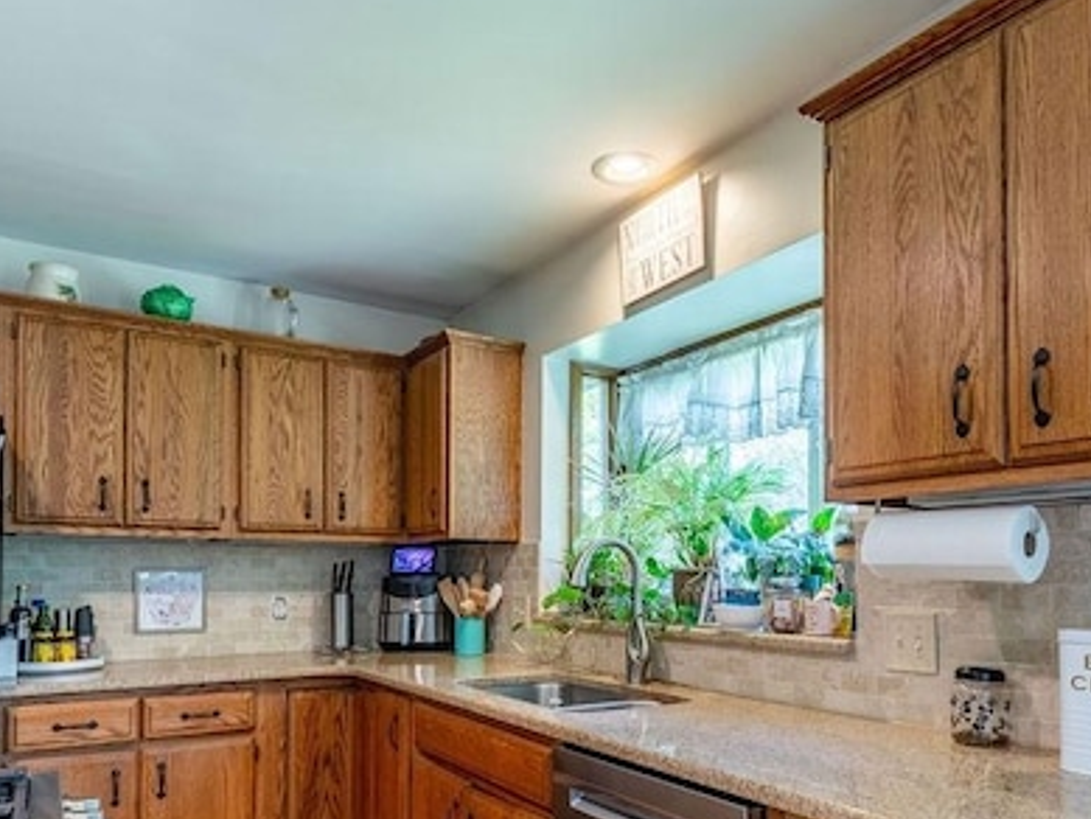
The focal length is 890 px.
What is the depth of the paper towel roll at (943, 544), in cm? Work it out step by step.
Edge pixels: (859, 544), (1049, 544)
Actual size: about 33.4 cm
Size in the image = 1049 - 859 = 190 px
Depth = focal length * actual size / size in the image = 890 * 33.4 / 190 = 156.5 cm
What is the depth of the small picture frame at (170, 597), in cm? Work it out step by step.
Edge pixels: (134, 600), (206, 600)
Actual size: about 28.1 cm
Size in the image = 206 - 134 = 72 px
Depth = focal length * actual size / size in the image = 890 * 28.1 / 72 = 347.3 cm
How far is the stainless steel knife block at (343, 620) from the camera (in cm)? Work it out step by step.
Edge pixels: (341, 590), (341, 651)
Actual size: about 25.5 cm
Size in the image = 651 - 590 = 61 px
Depth = focal length * actual size / size in the image = 890 * 25.5 / 61 = 372.0 cm
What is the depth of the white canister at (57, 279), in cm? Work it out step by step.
Edge pixels: (26, 285), (80, 285)
Actual size: about 18.0 cm
Size in the image = 80 - 26 = 54 px
Depth = focal length * actual size / size in the image = 890 * 18.0 / 54 = 296.7 cm
